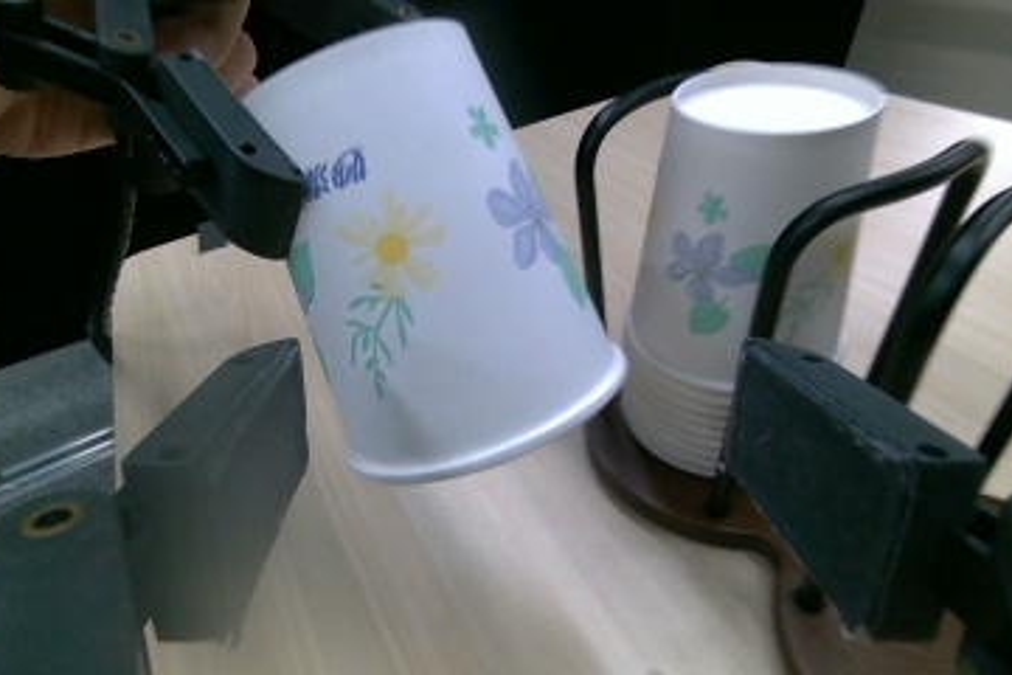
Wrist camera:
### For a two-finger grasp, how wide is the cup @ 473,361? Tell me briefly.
I'd say 5.5cm.

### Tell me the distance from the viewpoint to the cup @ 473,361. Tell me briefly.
Close to 11.8cm.

